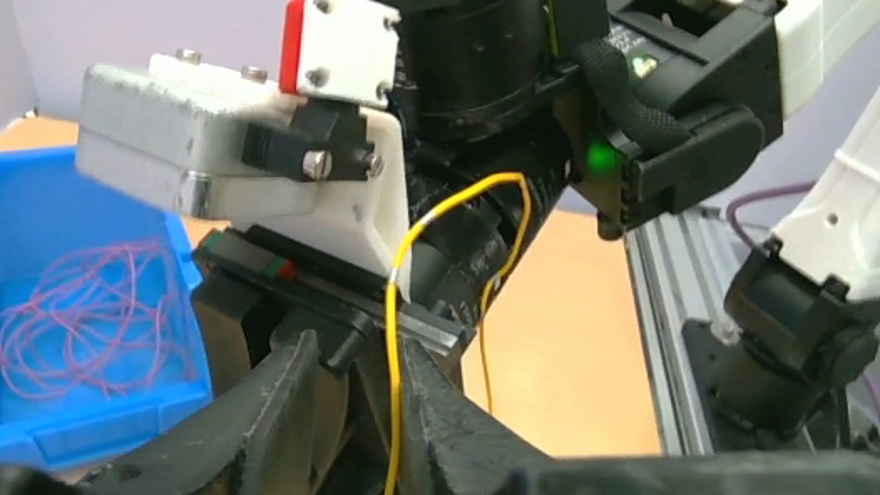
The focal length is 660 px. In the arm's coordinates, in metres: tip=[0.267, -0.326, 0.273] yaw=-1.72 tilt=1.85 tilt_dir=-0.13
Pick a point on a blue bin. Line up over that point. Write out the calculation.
Blue bin: at (40, 435)
Where the gripper would land: (352, 371)
Error right in the image ≈ -0.173 m
Error up in the image ≈ 0.137 m (as if seen from straight overhead; perspective puts the point's pixel below the landing spot)
Image right, in the arm's axes = (cos(yaw), sin(yaw)) = (cos(-1.72), sin(-1.72)) = (-0.149, -0.989)
Image up, in the arm's axes = (-sin(yaw), cos(yaw)) = (0.989, -0.149)
Move = error right * image right + error up * image up = -0.173 * (-0.149, -0.989) + 0.137 * (0.989, -0.149) = (0.161, 0.151) m
Target = tip + move = (0.267, -0.326) + (0.161, 0.151) = (0.428, -0.175) m
Distance to move = sqrt(0.161^2 + 0.151^2) = 0.221 m
Lined up before moving (within 0.02 m)? 0.221 >= 0.02, so no
